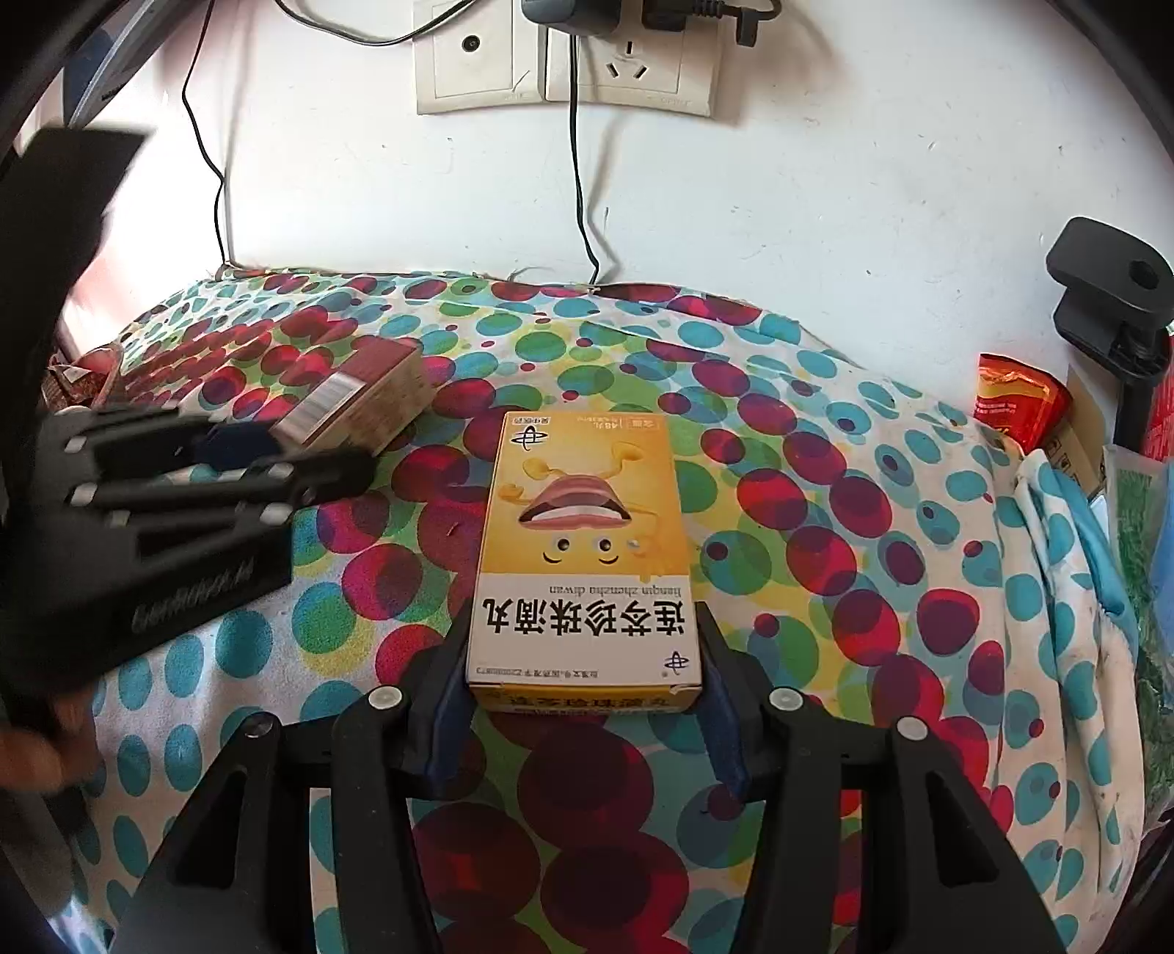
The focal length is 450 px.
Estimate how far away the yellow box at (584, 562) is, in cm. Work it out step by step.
Real size ≈ 5.2 cm
Edges: (478, 562), (691, 562)
Apparent size = 691 - 478 = 213 px
Depth = focal length × real size / apparent size = 450 × 5.2 / 213 = 11.0 cm
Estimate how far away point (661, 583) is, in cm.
10.4
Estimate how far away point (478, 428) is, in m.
0.184
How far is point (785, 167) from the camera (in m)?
0.169
